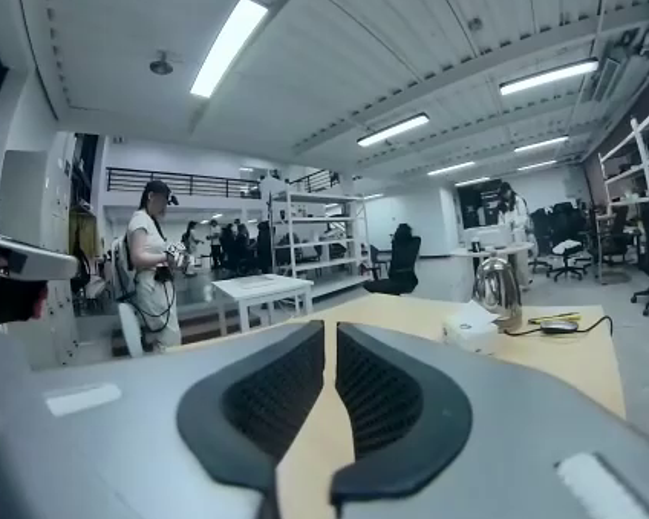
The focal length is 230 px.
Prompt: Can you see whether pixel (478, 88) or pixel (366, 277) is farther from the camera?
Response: pixel (366, 277)

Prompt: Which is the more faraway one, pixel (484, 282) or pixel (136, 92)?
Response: pixel (136, 92)

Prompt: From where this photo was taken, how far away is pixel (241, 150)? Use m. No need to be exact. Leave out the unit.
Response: 3.4

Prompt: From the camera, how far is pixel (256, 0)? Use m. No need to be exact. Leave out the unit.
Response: 0.8

